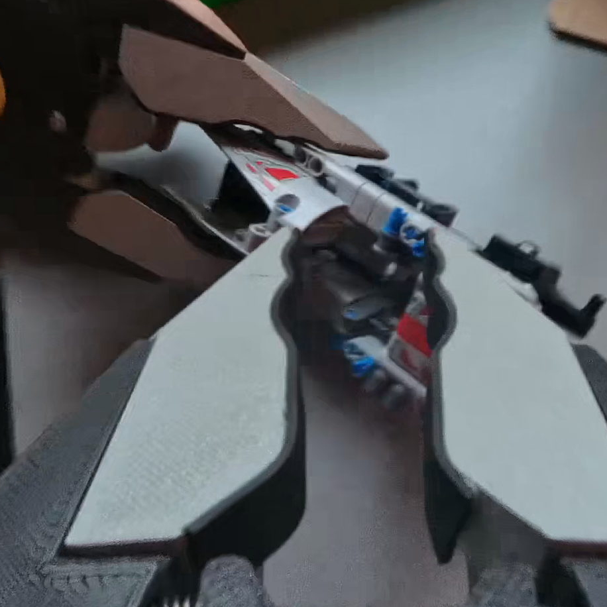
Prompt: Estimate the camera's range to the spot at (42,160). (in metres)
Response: 0.203 m or so.

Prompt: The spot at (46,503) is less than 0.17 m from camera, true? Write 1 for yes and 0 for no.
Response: 1

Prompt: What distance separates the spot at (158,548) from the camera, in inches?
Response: About 2.6 in from the camera.

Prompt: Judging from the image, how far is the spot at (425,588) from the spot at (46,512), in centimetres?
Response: It's about 16.5 cm.

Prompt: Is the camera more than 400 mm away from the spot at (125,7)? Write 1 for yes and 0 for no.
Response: 0

